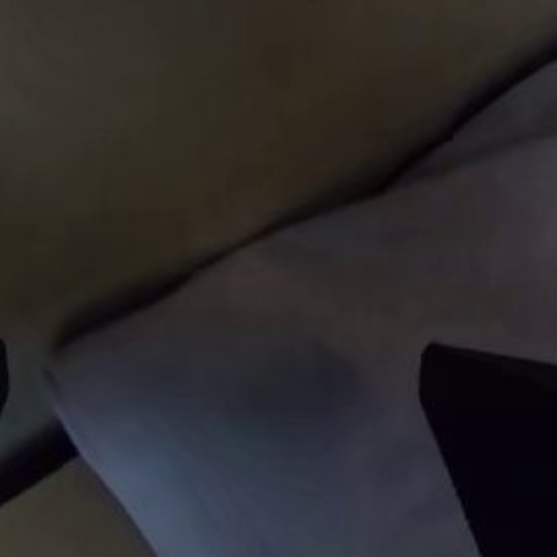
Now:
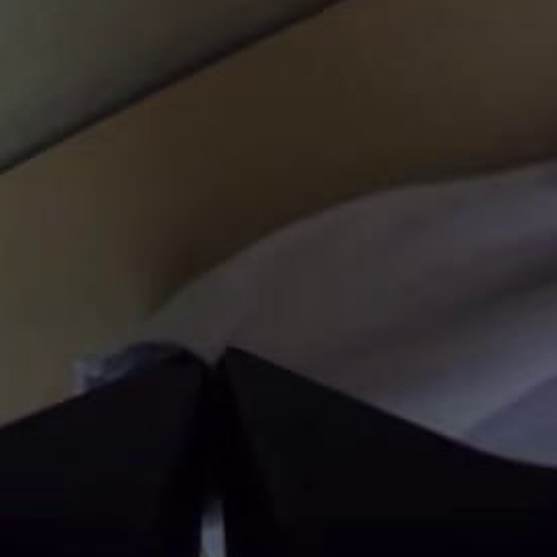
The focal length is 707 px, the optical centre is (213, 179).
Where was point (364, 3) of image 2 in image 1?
[540, 134]
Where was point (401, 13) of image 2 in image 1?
out of view
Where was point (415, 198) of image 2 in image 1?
out of view
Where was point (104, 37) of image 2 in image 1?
[127, 269]
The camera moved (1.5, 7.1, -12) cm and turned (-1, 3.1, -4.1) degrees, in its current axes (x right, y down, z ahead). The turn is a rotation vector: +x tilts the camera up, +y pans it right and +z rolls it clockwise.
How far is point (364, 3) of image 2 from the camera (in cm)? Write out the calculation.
In image 1: (540, 134)
Lens distortion: too large to triangulate
Depth by eye ≈ 31.0 cm
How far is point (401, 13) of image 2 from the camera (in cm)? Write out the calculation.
In image 1: out of view, so can't triangulate
Depth by eye ≈ 30.4 cm
